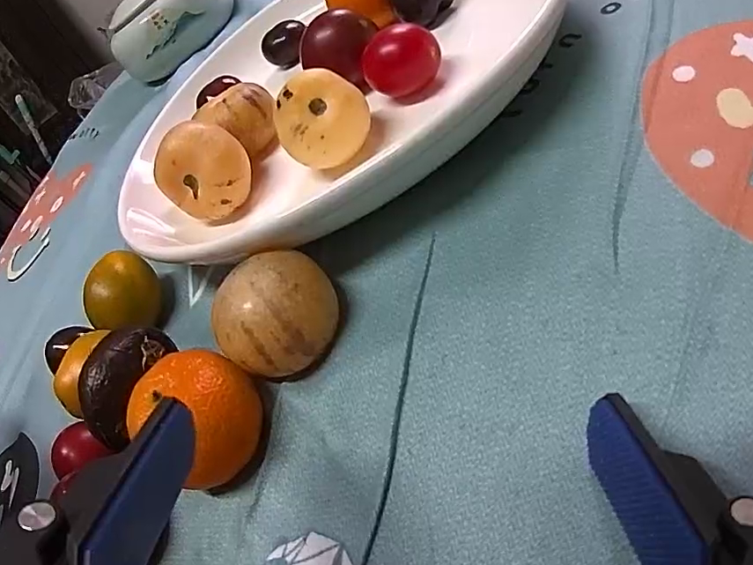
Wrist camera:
### Pick the item nearer the photo's right edge: the dark brown oval fruit at pixel (125, 354) or the tan round fruit at pixel (276, 306)?
The tan round fruit

### After a 180-degree roll of the camera about its lens axis, is the dark brown oval fruit at pixel (125, 354) pictured to the right or left of the tan round fruit at pixel (276, 306)?
Right

